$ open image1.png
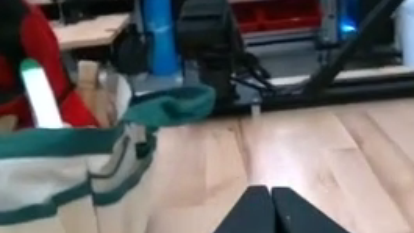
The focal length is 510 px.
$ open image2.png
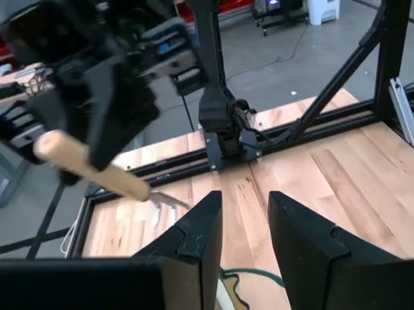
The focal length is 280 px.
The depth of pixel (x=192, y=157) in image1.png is six hundred thirty millimetres.
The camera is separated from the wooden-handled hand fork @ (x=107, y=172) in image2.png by one hundred ninety-four millimetres.
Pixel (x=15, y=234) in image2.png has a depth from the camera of two thousand twenty millimetres.
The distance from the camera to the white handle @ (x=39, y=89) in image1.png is three hundred forty-six millimetres.
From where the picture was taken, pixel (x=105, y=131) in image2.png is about one hundred eighty-seven millimetres away.
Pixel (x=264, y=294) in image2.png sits four hundred twenty-one millimetres from the camera.
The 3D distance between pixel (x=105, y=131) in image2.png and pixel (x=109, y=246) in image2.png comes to four hundred sixty-four millimetres.
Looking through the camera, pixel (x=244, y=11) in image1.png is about four thousand six hundred sixty-six millimetres away.
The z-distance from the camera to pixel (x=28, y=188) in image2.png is two thousand four hundred twelve millimetres.
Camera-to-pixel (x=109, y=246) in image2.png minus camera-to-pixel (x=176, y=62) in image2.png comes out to three hundred fifty-seven millimetres.
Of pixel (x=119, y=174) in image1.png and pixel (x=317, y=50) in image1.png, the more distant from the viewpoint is pixel (x=317, y=50) in image1.png.
